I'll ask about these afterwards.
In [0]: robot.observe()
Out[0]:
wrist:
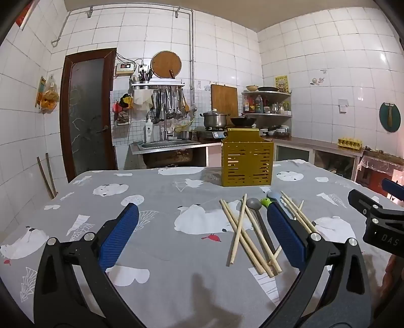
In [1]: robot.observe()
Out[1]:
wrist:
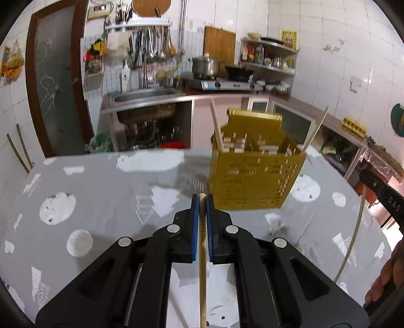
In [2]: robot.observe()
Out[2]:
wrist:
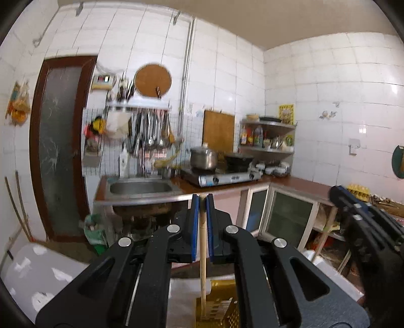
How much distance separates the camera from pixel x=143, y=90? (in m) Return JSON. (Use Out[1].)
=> {"result_m": 1.14}
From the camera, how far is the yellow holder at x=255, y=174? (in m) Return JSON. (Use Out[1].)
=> {"result_m": 0.23}
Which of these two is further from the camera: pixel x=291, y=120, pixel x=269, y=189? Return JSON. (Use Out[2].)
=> {"result": "pixel x=291, y=120"}
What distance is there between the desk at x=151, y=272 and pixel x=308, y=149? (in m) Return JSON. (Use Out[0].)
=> {"result_m": 1.65}
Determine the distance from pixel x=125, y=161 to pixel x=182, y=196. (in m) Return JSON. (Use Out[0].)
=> {"result_m": 1.42}
